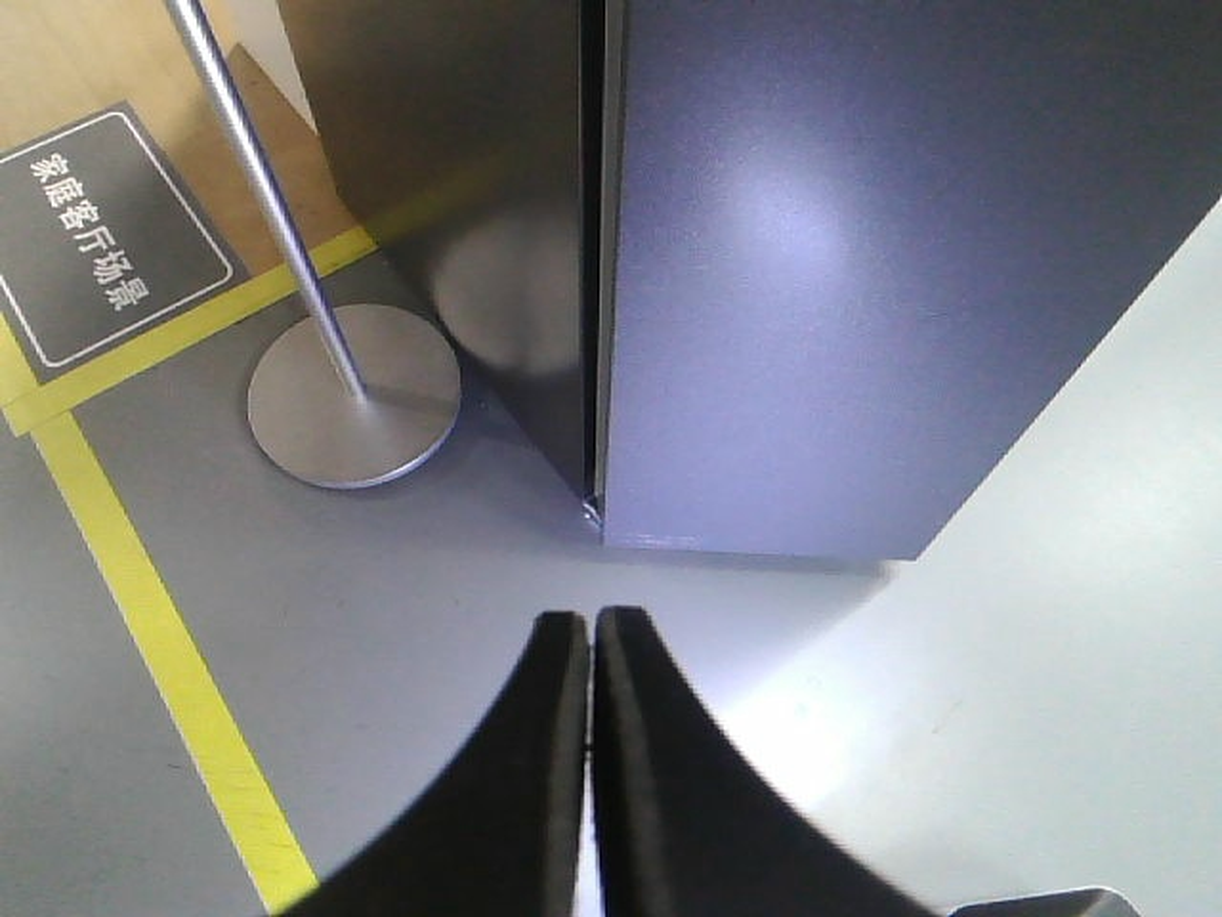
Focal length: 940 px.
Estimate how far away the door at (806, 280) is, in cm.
61.0
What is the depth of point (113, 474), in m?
1.191
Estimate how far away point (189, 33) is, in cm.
67.4
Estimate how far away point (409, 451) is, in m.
1.169
